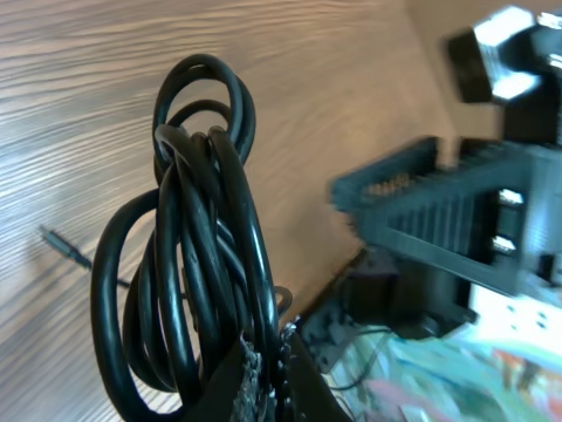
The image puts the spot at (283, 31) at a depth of 53.0 centimetres.
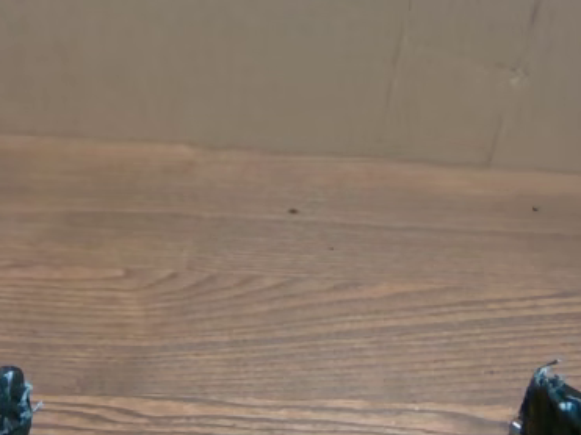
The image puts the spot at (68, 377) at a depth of 29.9 centimetres.
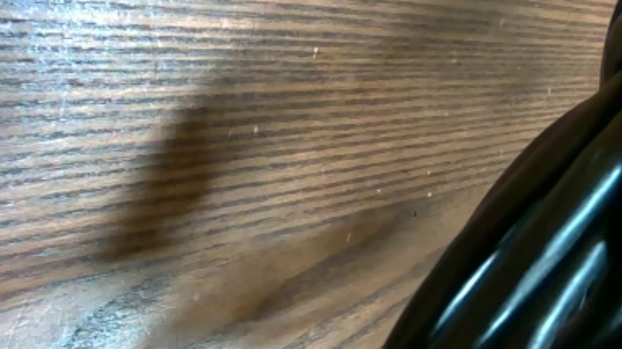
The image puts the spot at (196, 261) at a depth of 12.4 centimetres.
